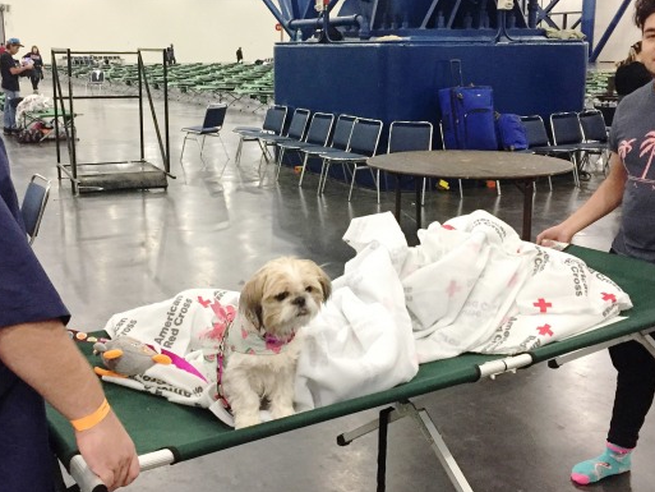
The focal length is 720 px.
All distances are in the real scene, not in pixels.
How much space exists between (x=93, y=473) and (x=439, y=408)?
2.20 meters

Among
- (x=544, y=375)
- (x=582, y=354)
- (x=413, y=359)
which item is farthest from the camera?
(x=544, y=375)

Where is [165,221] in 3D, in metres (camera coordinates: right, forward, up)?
(-1.46, 6.42, 0.22)

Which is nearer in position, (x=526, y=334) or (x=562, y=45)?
(x=526, y=334)

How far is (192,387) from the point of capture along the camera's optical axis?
1.73m

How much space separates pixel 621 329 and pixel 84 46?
95.2 feet

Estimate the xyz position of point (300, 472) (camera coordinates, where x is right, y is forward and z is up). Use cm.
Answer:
(-10, 267, -83)

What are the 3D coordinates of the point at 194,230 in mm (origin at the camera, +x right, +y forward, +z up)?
(-1133, 6090, 132)

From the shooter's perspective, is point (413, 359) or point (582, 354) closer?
point (413, 359)

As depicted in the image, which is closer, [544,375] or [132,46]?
[544,375]

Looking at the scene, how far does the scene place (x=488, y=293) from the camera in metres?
2.19

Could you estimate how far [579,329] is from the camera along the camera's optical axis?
210 centimetres

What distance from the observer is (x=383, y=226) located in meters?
2.36

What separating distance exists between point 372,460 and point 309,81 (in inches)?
275

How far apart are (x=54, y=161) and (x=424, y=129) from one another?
5.24 m

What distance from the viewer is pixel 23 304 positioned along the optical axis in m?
1.00

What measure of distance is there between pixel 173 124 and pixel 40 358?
44.0ft

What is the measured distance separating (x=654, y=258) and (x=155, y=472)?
1.90 m

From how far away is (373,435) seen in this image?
2946 mm

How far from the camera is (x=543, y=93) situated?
8456 mm

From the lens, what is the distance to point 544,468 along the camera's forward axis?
2.70 m

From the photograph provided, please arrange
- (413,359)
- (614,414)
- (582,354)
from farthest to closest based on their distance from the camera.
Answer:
(614,414) → (582,354) → (413,359)

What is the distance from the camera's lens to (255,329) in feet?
5.61
